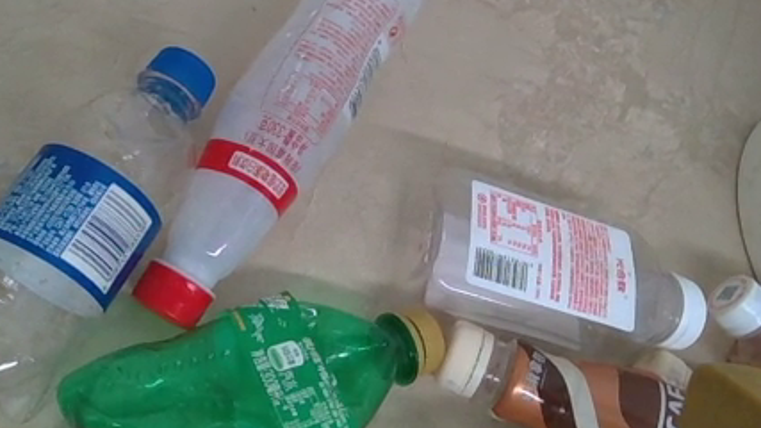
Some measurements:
If a card slides sideways across the lens and the red cap at (177, 298) is still visible after the brown bottle at (608, 418) is hidden, which side did the card come from, left or right? right
If a box is put right beside the brown bottle at (608, 418) on its left-hand side in the picture, is it horizontally closer to the red cap at (177, 298) than the brown bottle at (608, 418) is? yes
With only a small cloth at hand, which would be easier to cover completely, the pink-and-white labelled bottle at (291, 107) or the red cap at (177, 298)? the red cap
